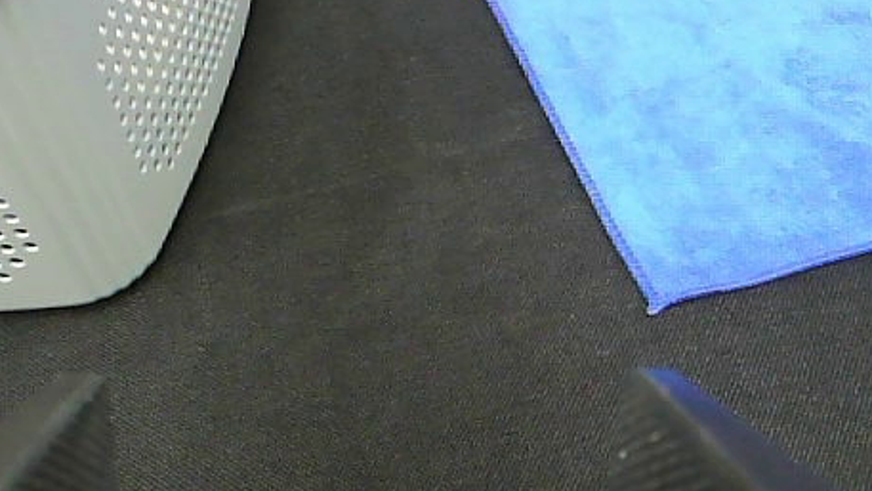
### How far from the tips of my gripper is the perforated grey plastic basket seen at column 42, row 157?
0.280 metres

